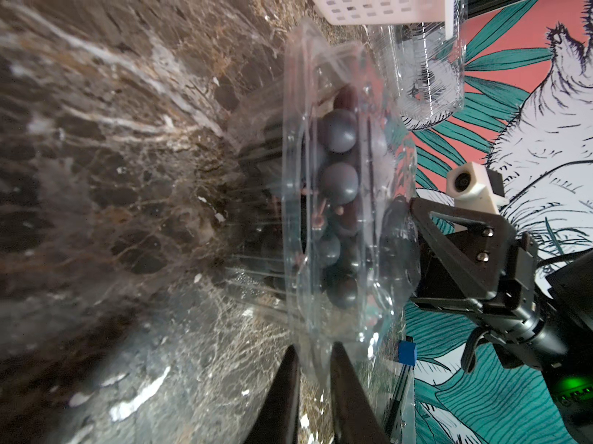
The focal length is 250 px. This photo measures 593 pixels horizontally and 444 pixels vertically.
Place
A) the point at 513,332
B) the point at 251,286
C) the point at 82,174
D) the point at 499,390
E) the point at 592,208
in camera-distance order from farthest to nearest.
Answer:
1. the point at 499,390
2. the point at 592,208
3. the point at 513,332
4. the point at 251,286
5. the point at 82,174

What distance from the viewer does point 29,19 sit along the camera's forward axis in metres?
0.07

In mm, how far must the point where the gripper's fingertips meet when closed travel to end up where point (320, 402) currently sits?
152

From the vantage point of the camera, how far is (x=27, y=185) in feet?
0.24

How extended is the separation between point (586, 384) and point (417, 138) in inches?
20.99

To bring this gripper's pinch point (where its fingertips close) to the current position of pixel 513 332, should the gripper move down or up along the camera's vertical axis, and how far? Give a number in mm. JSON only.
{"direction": "down", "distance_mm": 33}

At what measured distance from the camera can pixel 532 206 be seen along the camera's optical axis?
48.5 centimetres

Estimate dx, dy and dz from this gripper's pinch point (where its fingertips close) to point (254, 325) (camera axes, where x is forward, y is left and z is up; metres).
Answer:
(0.054, 0.031, -0.009)

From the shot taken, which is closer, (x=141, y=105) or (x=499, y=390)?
(x=141, y=105)

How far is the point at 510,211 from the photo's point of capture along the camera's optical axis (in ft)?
1.66

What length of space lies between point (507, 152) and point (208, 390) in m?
0.66

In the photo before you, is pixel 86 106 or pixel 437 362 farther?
pixel 437 362

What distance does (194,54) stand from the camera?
0.390 feet

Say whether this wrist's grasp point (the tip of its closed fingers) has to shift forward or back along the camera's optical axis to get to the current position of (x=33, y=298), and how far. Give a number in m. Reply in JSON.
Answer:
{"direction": "back", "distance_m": 0.020}

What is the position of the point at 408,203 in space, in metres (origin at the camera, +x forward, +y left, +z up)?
(0.170, -0.079, 0.013)

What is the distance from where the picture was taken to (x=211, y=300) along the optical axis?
125 mm

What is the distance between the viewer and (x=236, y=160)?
14.0 centimetres

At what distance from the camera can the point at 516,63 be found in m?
0.49

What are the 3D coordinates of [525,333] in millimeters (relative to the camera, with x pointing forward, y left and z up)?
(186, -180, -82)

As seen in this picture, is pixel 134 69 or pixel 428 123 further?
pixel 428 123

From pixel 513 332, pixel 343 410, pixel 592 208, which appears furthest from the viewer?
pixel 592 208

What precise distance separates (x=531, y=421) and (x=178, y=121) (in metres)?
0.81

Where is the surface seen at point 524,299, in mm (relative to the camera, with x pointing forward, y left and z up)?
(158, -153, -49)

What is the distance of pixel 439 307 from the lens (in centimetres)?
19.9

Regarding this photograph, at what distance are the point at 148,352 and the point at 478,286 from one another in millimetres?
187

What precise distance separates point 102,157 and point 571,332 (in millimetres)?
326

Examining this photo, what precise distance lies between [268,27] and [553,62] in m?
0.64
